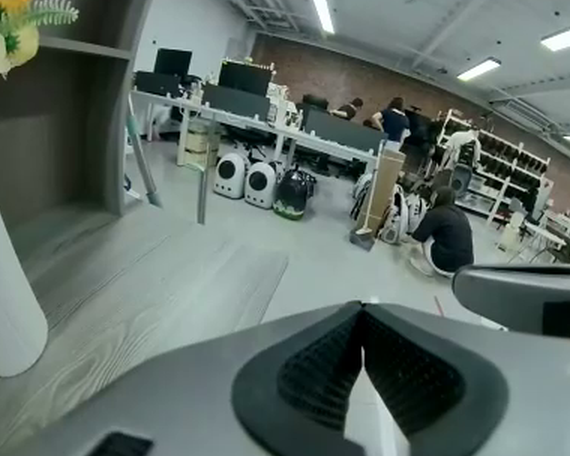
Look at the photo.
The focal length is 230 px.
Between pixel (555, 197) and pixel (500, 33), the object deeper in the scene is pixel (555, 197).
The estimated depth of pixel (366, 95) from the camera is 4.05 m.
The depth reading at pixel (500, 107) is 2.85 m.
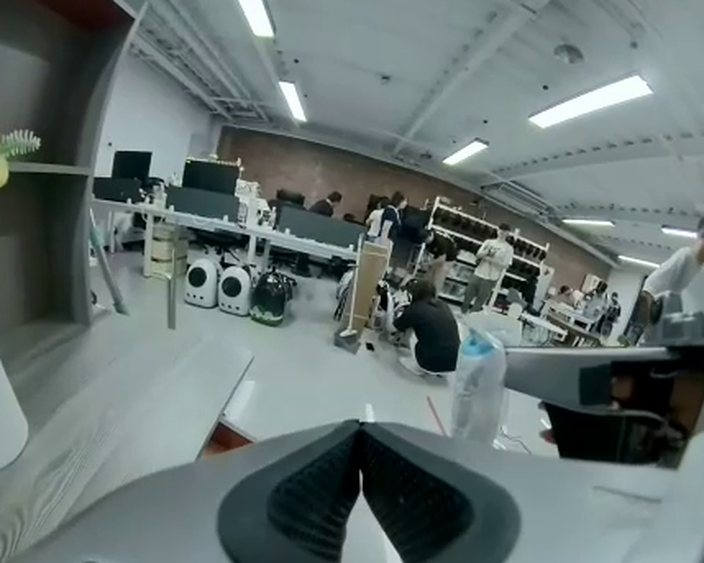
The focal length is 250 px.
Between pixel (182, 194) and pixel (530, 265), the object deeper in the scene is pixel (530, 265).
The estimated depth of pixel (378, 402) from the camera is 1.48 m.
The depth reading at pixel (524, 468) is 0.05 m.
